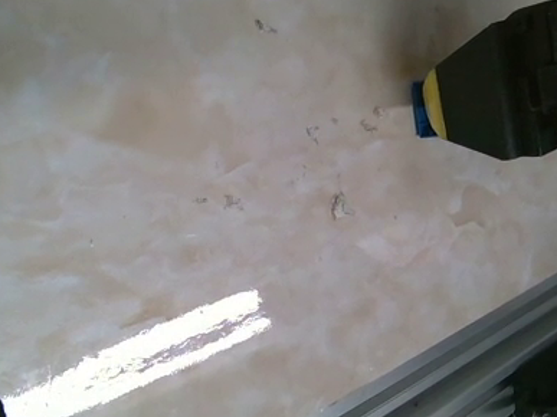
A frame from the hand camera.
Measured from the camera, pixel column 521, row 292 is 393 mm away.
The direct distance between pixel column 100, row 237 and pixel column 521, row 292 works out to 297 mm.
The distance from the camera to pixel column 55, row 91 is 212 mm.
